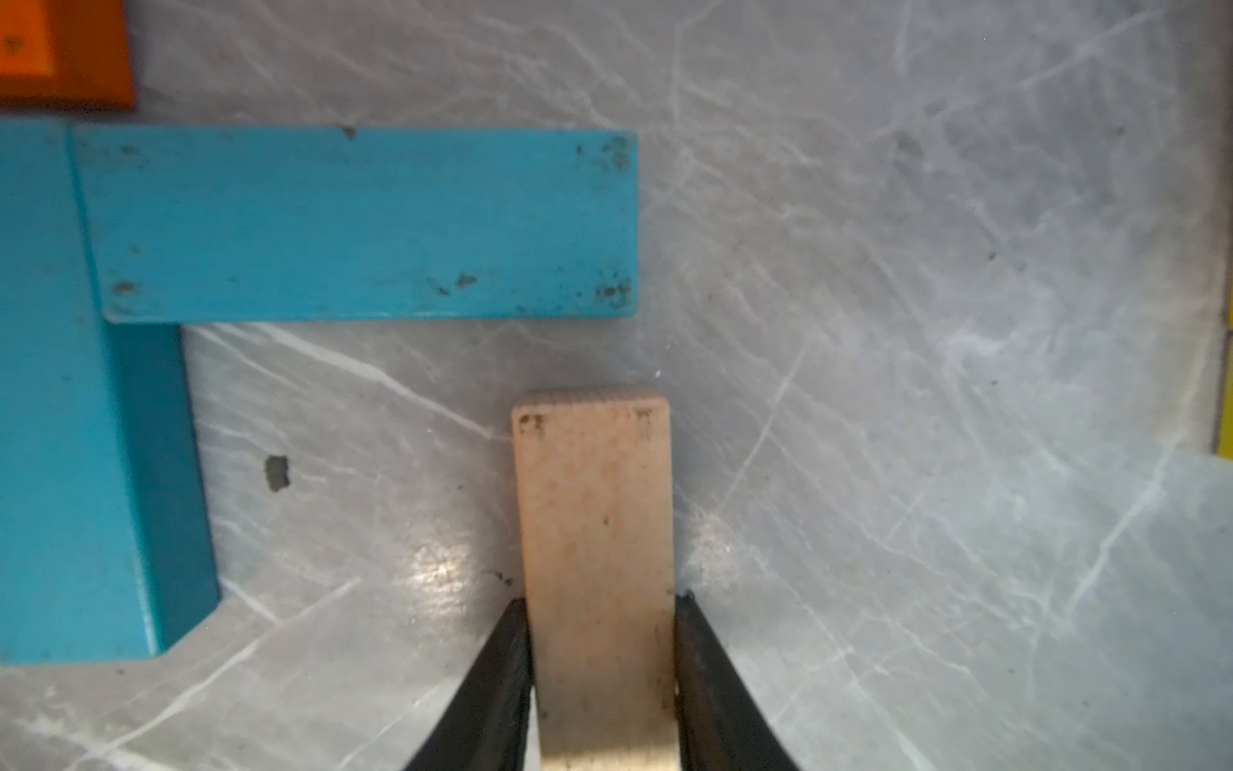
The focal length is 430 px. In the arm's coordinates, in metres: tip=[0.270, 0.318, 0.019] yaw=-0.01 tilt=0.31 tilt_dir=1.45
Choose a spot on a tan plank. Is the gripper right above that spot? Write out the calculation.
Tan plank: at (593, 440)
Where the gripper would land: (606, 623)
Error right in the image ~ -0.003 m
Error up in the image ~ 0.041 m
Image right, in the arm's axes = (cos(yaw), sin(yaw)) = (cos(-0.01), sin(-0.01)) = (1.000, -0.010)
Image up, in the arm's axes = (-sin(yaw), cos(yaw)) = (0.010, 1.000)
Move = error right * image right + error up * image up = -0.003 * (1.000, -0.010) + 0.041 * (0.010, 1.000) = (-0.003, 0.041) m
Goal = tip + move = (0.270, 0.318) + (-0.003, 0.041) = (0.267, 0.359) m
Distance to move = sqrt((-0.003)**2 + 0.041**2) = 0.041 m
Lined up (within 0.02 m)? 0.041 >= 0.02, so no
